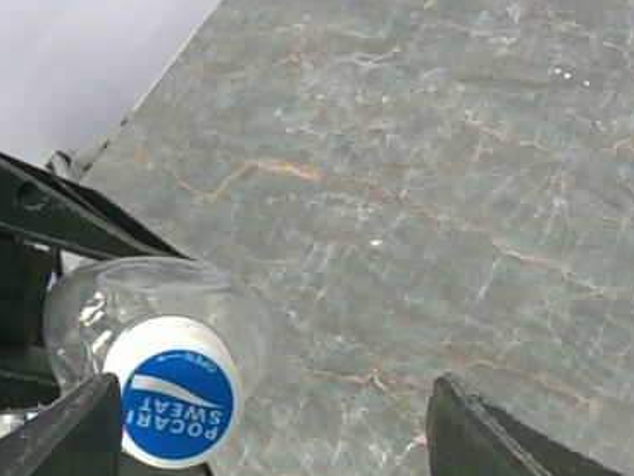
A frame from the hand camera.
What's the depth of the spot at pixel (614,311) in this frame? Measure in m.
Around 0.317 m.

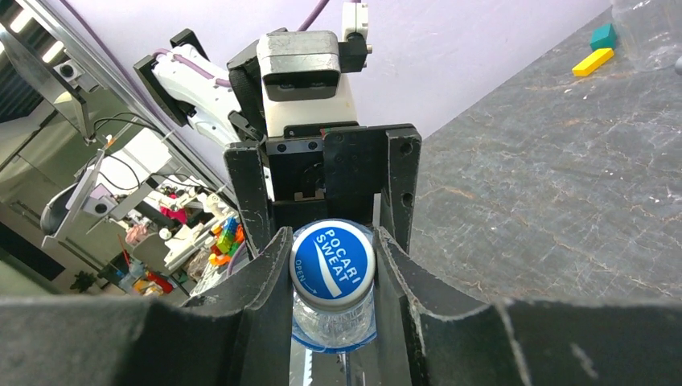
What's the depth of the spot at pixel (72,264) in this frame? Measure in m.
Around 5.288 m.

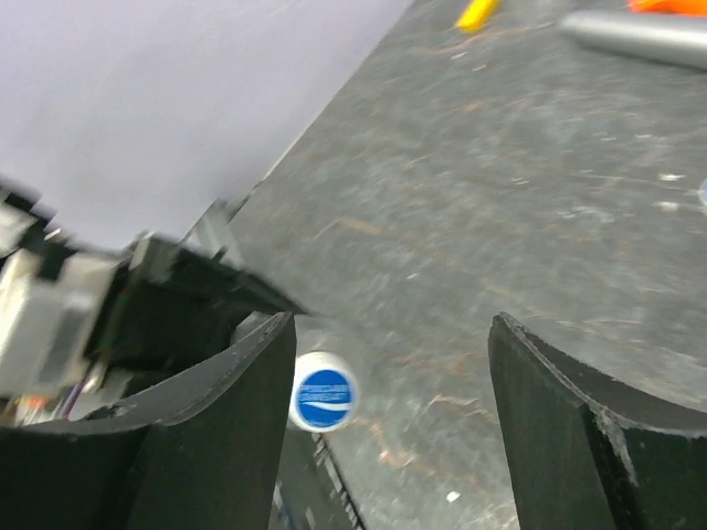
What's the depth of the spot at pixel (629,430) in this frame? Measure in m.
Around 0.058 m.

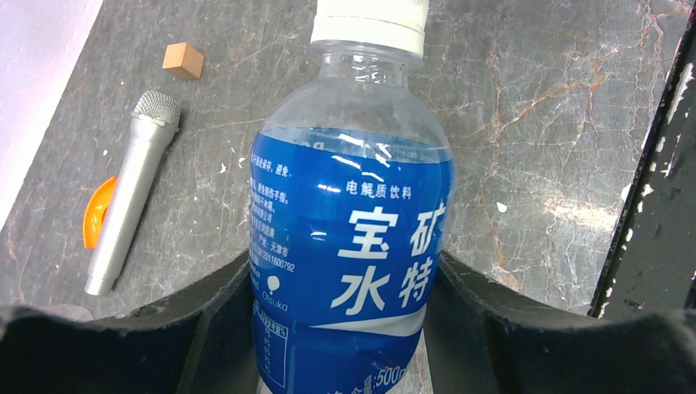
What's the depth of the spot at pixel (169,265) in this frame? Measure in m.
Around 0.381 m.

